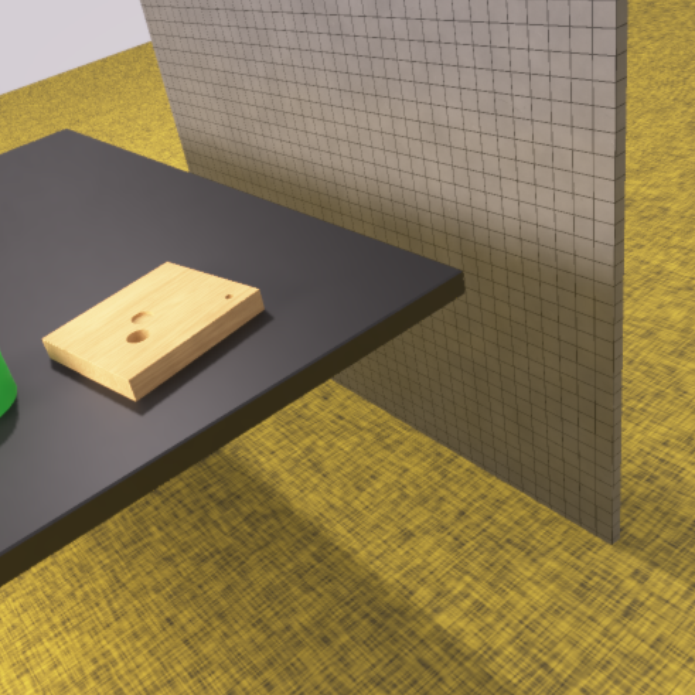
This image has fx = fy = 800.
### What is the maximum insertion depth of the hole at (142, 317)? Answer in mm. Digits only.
4

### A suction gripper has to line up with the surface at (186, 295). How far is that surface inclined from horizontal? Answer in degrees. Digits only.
0

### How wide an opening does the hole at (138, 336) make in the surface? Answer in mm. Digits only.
25

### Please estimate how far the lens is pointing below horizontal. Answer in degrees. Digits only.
34

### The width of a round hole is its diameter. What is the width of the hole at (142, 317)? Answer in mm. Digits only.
24

